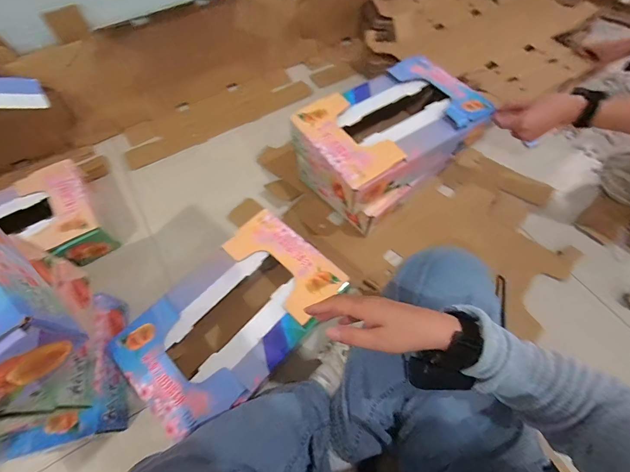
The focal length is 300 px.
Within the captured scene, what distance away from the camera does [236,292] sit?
0.674m

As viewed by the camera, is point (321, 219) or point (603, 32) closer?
point (321, 219)

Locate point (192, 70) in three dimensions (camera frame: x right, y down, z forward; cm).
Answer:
(-37.3, -50.5, 92.7)

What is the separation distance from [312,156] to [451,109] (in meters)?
0.318

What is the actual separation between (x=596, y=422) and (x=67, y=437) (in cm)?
71.7

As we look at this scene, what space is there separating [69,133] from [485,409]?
118.0 cm

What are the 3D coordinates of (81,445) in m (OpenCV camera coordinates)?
(-0.408, 0.367, 0.534)

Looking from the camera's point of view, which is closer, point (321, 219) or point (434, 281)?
point (434, 281)

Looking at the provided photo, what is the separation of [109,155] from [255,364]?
0.791m

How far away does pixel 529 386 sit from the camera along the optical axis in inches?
12.44

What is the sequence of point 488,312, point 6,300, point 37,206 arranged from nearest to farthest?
point 6,300
point 488,312
point 37,206

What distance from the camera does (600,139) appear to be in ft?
2.712

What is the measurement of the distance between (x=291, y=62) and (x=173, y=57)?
36.1 cm

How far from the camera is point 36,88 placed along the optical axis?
717 mm

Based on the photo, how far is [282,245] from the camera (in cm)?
63.6

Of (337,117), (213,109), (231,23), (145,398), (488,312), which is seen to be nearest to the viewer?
(488,312)

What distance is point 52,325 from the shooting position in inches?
12.10

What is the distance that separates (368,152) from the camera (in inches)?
23.93

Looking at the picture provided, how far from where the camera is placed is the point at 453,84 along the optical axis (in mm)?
709

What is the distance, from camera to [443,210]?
2.616 ft

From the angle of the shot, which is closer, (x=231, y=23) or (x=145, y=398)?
(x=145, y=398)

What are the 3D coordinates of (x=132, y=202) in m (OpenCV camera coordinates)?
(-0.489, -0.090, 0.817)

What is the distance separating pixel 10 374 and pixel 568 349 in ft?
2.945
